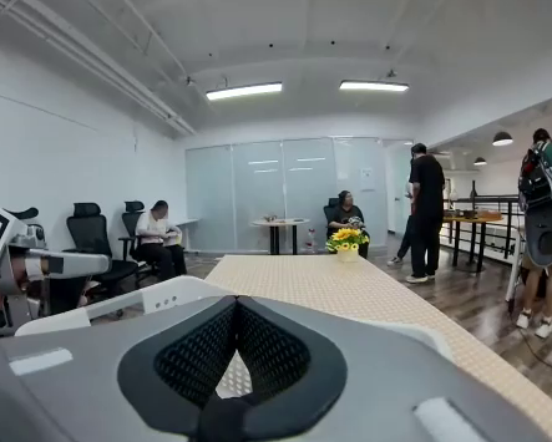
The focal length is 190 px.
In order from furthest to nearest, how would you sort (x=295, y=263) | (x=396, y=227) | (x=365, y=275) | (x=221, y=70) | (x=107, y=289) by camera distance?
1. (x=396, y=227)
2. (x=221, y=70)
3. (x=107, y=289)
4. (x=295, y=263)
5. (x=365, y=275)

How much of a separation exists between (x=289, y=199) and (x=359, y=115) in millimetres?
2394

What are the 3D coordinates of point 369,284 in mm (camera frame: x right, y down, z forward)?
(390, 264, 759)

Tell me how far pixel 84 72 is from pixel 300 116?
3.854 metres

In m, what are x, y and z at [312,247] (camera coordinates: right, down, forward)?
(0.722, 0.523, 3.808)

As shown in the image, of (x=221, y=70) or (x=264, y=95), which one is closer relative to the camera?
(x=221, y=70)

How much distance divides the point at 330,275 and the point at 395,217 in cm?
386.3

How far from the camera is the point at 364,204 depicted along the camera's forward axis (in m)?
3.818

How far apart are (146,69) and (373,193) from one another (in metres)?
4.957

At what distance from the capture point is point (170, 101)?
304.8 cm

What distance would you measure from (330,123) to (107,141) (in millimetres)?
4039

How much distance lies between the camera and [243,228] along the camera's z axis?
3.905m

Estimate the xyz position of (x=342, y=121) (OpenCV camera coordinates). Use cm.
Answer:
(146.0, -204.7, 363.9)

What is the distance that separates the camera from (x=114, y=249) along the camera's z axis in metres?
1.884

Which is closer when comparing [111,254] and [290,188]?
[111,254]

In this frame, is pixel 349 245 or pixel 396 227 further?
pixel 396 227

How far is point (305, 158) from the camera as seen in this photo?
372.6cm

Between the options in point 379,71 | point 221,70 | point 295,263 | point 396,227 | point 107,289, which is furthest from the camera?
point 396,227

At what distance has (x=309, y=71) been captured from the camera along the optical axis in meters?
3.102

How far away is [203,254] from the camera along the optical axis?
3838mm

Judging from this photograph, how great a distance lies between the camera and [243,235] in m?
3.923

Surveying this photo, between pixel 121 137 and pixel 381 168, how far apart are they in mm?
4806

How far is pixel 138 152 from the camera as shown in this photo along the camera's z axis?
94.53 inches
